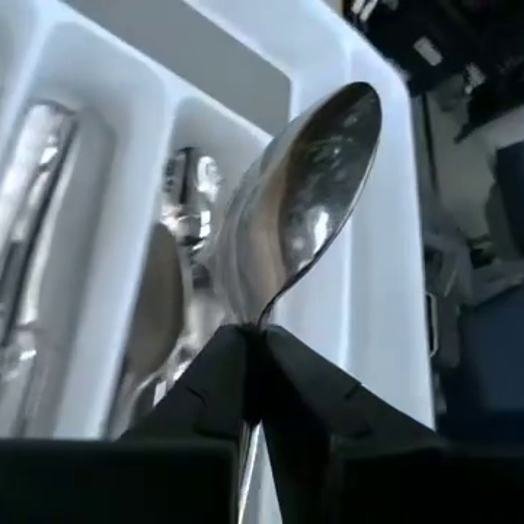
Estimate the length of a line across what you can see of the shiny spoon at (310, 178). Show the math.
True size ≈ 6.1 cm
Opposite edges: (220, 293), (377, 96)
Size in pixels = √((377 − 220)² + (293 − 96)²) = 252 px
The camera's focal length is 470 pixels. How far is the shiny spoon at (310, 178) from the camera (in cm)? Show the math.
Distance = focal length × true size ÷ size in pixels = 470 × 6.1 ÷ 252 = 11.4 cm
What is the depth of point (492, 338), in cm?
105.3
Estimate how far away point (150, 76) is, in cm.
20.9
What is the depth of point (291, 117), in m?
0.325
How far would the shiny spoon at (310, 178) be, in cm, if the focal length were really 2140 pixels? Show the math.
Distance = focal length × true size ÷ size in pixels = 2140 × 6.1 ÷ 252 = 51.8 cm
